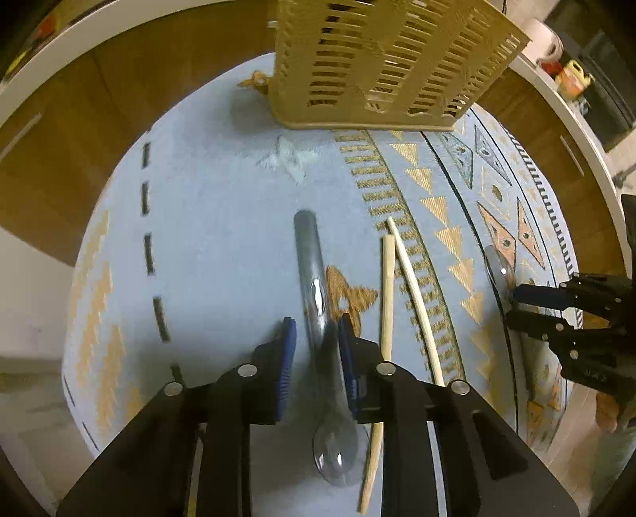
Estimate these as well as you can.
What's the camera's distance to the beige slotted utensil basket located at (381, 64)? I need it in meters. 0.113m
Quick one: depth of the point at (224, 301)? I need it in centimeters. 12.6cm
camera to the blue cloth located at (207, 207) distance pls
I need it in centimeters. 13.7cm
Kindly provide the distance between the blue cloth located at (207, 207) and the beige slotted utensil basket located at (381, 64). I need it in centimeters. 14.4cm
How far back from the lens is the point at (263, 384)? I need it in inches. 2.8in
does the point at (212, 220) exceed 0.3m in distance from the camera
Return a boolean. false
